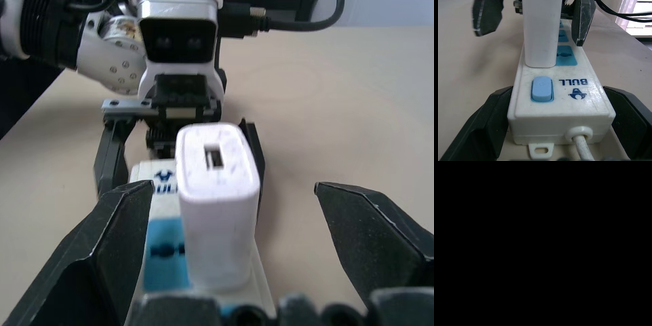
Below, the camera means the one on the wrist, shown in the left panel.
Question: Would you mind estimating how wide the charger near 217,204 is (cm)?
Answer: It measures about 2.4 cm.

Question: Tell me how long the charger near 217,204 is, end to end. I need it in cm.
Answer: 6.1 cm.

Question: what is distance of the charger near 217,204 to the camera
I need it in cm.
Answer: Looks like 8.1 cm.

